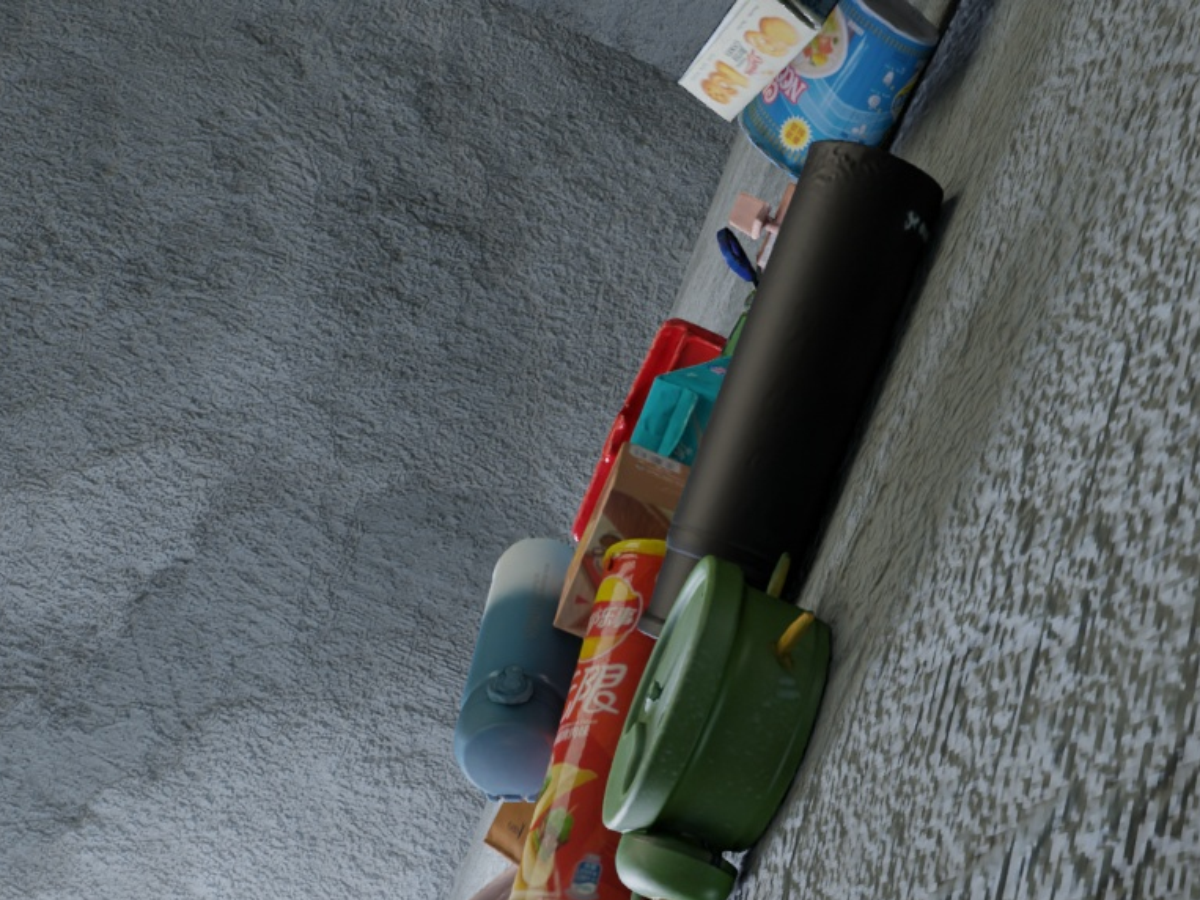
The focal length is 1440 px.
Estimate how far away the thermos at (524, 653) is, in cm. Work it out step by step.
Edges: (553, 539), (488, 798)
True size across the view: about 15.4 cm
Size in the image = sqrt((553 - 488)^2 + (798 - 539)^2) = 267 px
Distance = focal length * true size / size in the image = 1440 * 15.4 / 267 = 83.1 cm
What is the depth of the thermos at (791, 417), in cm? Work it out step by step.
Edges: (844, 141), (656, 634)
True size across the view: about 25.2 cm
Size in the image = sqrt((844 - 656)^2 + (634 - 141)^2) = 528 px
Distance = focal length * true size / size in the image = 1440 * 25.2 / 528 = 68.7 cm
